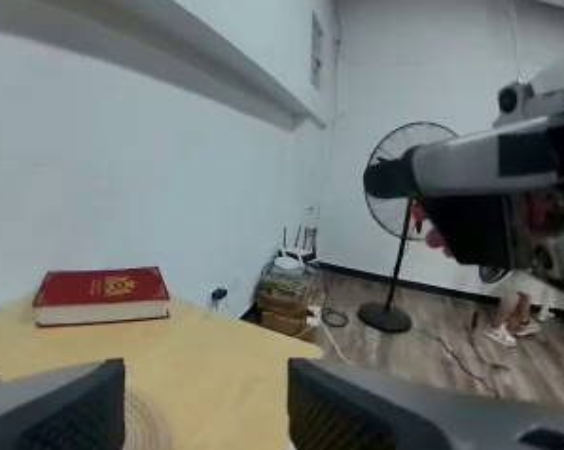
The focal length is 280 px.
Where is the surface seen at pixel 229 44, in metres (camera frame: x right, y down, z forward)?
(-0.160, -0.647, 0.904)

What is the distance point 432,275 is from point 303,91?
2.114 meters

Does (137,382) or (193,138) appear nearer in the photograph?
(137,382)

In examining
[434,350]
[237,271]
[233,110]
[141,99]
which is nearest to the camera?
[141,99]

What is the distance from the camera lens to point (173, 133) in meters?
0.917

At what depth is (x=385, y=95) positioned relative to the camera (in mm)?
2664

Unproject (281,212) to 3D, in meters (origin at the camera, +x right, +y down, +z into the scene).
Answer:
(-0.005, -0.098, 2.284)

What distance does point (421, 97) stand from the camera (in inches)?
101.25

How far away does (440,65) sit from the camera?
8.086ft

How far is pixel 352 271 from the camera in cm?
298.5

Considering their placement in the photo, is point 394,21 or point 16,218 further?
point 394,21

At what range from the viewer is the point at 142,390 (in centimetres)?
36.4

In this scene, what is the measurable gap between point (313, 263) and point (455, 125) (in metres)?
1.868

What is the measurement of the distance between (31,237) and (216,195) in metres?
0.861

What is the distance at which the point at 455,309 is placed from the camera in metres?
2.504

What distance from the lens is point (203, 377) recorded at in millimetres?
425

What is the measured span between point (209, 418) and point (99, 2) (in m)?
0.939

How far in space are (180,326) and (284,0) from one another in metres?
1.658

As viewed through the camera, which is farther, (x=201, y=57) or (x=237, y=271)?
(x=237, y=271)

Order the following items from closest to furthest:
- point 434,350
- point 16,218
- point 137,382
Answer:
point 137,382
point 16,218
point 434,350

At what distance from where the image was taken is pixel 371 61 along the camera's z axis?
2.646 m

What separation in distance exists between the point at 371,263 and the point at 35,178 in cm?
288.1

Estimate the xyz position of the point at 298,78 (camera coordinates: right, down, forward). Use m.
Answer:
(0.127, -0.910, 1.689)
